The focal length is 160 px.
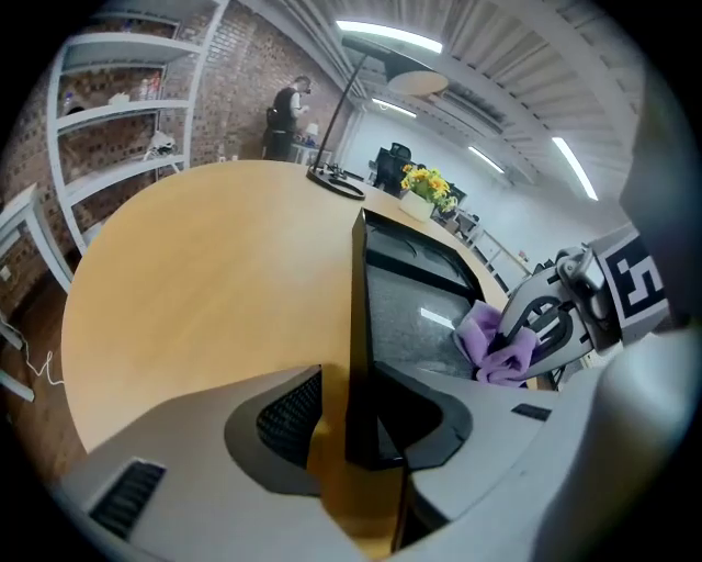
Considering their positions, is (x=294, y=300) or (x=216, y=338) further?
(x=294, y=300)

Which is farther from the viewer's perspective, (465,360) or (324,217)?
(324,217)

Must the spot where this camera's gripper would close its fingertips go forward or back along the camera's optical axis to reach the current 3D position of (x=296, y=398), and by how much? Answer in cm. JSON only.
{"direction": "back", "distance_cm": 3.6}

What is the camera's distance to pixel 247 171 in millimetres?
370

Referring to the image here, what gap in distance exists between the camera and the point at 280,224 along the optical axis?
8.86 inches

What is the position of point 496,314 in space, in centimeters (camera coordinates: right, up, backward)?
(17.7, -4.5, -16.3)

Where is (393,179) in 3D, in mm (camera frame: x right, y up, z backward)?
(510, 1211, -1828)

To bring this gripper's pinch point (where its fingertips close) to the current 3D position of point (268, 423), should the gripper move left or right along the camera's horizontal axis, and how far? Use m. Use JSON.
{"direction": "left", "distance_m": 0.044}

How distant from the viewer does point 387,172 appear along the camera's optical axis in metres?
1.819

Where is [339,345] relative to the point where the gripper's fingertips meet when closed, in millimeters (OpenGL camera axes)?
(-18, -1, -19)

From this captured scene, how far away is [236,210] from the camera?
217mm

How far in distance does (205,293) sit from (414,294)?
0.695 ft

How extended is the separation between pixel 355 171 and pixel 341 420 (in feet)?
18.691

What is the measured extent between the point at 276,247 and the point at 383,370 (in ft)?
0.564

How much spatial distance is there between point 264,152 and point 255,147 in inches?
12.25

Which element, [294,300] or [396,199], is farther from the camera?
[396,199]

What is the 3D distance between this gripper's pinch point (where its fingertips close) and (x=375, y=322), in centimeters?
4.3

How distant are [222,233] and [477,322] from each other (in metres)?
0.333

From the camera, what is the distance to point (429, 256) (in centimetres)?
26.5

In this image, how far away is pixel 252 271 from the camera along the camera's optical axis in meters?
0.150

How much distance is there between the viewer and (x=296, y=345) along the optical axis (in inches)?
4.59

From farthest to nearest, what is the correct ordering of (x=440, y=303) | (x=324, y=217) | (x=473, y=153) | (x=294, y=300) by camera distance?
1. (x=473, y=153)
2. (x=324, y=217)
3. (x=440, y=303)
4. (x=294, y=300)

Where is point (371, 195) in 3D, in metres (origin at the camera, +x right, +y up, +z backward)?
(0.072, 0.300, -0.567)

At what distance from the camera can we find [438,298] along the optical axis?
0.203 m

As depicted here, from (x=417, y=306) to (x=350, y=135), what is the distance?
5882mm

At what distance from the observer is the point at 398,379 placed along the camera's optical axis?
0.081m

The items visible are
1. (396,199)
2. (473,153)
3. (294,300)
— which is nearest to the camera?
(294,300)
